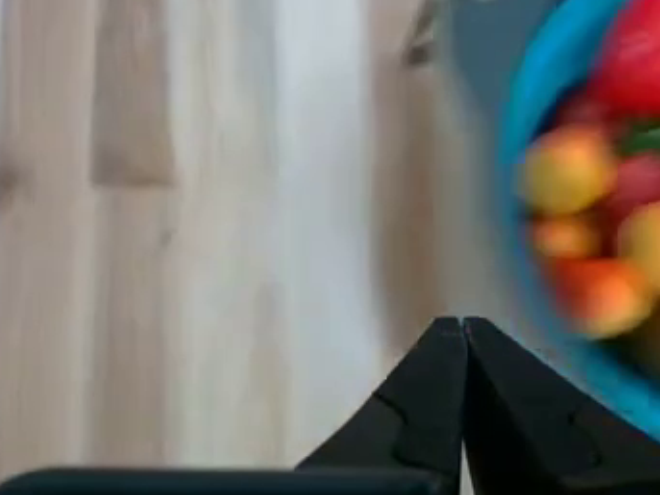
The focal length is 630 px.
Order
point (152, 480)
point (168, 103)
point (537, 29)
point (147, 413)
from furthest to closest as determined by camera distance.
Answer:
point (168, 103)
point (147, 413)
point (537, 29)
point (152, 480)

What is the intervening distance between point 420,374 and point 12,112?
0.291 m

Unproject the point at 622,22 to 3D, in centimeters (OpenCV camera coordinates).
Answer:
(10.3, -8.0, 20.9)

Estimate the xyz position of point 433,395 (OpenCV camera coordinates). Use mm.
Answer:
(13, 18, 74)

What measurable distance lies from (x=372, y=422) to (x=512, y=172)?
130mm

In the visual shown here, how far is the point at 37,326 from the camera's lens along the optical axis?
0.293 metres

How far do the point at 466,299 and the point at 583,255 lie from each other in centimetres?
6.3

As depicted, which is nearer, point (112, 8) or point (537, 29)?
point (537, 29)

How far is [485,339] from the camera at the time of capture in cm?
9.3

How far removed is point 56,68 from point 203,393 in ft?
0.559

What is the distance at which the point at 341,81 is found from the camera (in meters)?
0.320

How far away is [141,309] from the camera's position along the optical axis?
0.972ft

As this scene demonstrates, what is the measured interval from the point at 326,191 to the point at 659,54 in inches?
6.32

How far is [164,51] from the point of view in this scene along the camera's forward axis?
0.319 metres

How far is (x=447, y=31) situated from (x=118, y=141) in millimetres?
184

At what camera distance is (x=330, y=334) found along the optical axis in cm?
29.7

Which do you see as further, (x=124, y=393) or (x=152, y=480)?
(x=124, y=393)

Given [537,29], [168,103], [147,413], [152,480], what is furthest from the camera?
[168,103]

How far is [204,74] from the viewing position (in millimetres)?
318

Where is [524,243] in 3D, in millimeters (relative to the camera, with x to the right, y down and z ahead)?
(57, -1, 178)

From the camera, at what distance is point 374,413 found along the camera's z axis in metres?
0.070

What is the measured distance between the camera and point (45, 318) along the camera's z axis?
294mm

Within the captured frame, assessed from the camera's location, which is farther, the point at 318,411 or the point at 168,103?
the point at 168,103
